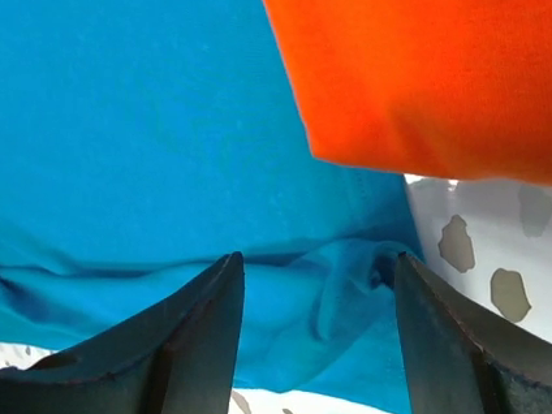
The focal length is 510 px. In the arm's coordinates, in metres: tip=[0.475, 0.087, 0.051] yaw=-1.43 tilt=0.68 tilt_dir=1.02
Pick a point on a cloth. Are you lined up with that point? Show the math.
Cloth: pixel (99, 132)
Going straight down, the gripper lands at: (375, 214)
Gap right in the image ≈ -0.146 m
Gap up in the image ≈ 0.005 m
Image right, in the arm's axes = (cos(yaw), sin(yaw)) = (cos(-1.43), sin(-1.43)) = (0.140, -0.990)
Image up, in the arm's axes = (-sin(yaw), cos(yaw)) = (0.990, 0.140)
Move = gap right × image right + gap up × image up = -0.146 × (0.140, -0.990) + 0.005 × (0.990, 0.140) = (-0.015, 0.145) m
Target = tip + move = (0.475, 0.087) + (-0.015, 0.145) = (0.460, 0.232) m
Length of the move = √((-0.015)² + 0.145²) = 0.146 m
Lined up (within 0.02 m)? 0.146 ≥ 0.02, so no
